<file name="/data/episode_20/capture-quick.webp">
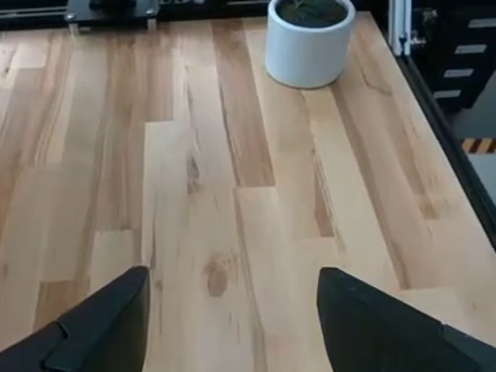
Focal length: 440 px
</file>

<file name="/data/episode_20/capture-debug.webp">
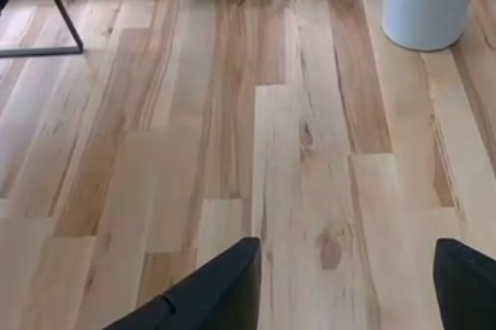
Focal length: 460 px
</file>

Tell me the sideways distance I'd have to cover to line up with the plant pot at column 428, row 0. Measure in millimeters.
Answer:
Right: 105 millimetres
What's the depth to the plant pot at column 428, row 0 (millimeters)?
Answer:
469 millimetres
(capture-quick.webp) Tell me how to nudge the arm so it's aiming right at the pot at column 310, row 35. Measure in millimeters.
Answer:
Right: 104 millimetres, then up: 76 millimetres
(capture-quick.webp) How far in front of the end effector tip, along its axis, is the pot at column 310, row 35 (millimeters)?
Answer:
404 millimetres
